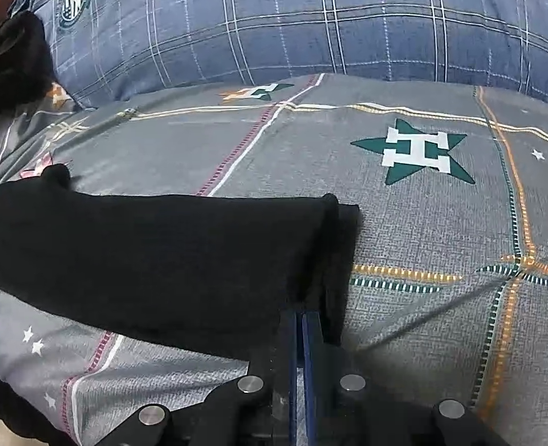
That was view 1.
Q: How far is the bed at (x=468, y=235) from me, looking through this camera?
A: 0.179m
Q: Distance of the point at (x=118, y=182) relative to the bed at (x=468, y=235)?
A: 0.313m
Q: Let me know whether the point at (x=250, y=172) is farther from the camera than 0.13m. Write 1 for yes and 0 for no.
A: 1
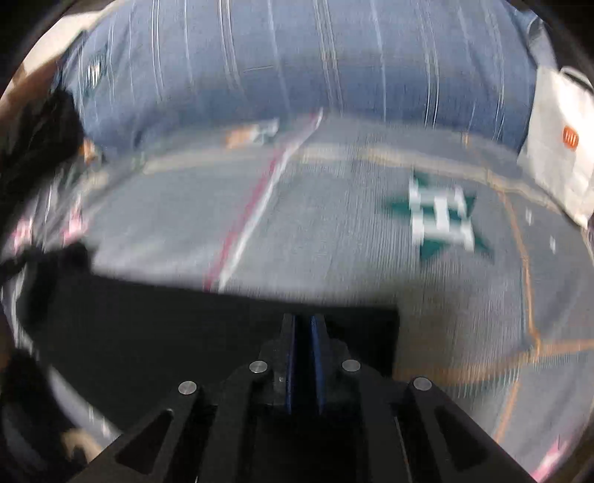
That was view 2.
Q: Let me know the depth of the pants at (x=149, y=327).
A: 0.132m
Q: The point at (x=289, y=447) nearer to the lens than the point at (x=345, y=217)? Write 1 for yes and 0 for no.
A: 1
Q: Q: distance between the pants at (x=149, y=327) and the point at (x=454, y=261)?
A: 0.222m
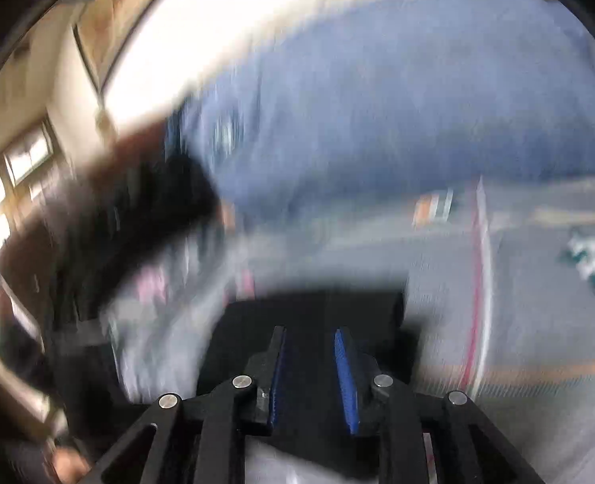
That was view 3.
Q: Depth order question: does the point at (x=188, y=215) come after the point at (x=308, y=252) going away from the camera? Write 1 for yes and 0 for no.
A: 1
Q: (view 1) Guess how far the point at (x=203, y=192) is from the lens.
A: 0.253m
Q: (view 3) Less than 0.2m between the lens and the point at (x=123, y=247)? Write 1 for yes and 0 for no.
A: 0
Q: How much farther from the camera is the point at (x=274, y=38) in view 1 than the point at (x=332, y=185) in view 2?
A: 0.250m
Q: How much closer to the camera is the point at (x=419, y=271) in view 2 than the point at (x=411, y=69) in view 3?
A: 0.200m
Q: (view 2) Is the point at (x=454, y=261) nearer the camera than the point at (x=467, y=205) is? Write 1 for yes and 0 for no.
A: 1
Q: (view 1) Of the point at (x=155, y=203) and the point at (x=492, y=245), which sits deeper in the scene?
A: the point at (x=155, y=203)
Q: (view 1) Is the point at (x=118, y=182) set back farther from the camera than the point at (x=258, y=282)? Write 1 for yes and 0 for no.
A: 1
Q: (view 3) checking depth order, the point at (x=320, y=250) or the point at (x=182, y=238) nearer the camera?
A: the point at (x=320, y=250)
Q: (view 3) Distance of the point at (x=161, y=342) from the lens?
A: 0.358m
